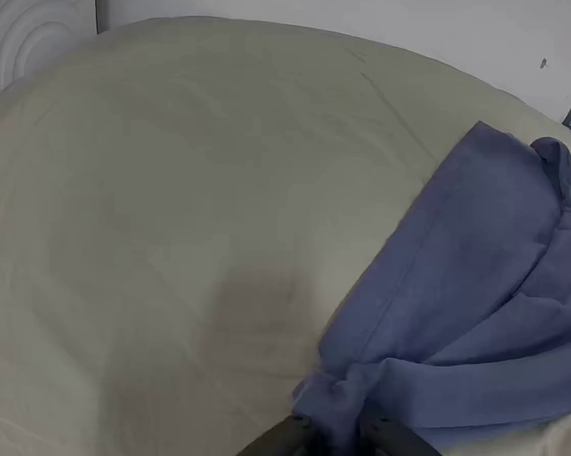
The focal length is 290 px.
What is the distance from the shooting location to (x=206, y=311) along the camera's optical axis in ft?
0.41

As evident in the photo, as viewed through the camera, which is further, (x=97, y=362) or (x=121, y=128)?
(x=121, y=128)

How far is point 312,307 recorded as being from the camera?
0.13 metres

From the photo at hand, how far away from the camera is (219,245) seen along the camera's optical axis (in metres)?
0.15

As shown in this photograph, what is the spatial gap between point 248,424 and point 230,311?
0.162 ft

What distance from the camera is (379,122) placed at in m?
0.26

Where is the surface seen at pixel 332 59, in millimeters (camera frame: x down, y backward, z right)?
(-277, -424, 62)

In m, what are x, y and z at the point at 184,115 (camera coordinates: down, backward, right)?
(-0.101, -0.241, -0.091)

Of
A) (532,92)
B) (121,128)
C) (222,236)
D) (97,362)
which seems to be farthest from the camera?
(532,92)

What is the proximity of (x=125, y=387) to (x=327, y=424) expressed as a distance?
87 mm

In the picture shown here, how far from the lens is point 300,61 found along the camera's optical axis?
1.268 feet

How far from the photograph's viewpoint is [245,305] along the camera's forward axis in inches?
4.99

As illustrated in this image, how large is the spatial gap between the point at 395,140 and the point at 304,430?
0.24 m

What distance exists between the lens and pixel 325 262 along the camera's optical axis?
0.14 meters

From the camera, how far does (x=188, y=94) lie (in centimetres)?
27.4

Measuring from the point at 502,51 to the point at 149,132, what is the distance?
1.09 m

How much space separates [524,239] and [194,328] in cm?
22.0

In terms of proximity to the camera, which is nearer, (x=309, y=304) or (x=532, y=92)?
(x=309, y=304)

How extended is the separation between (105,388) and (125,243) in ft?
0.25

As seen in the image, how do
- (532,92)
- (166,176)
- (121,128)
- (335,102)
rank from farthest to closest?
(532,92), (335,102), (121,128), (166,176)

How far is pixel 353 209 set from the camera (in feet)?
0.57

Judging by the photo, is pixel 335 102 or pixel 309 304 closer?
pixel 309 304

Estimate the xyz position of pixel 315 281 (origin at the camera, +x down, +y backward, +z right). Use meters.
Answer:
(0.026, -0.137, 0.014)
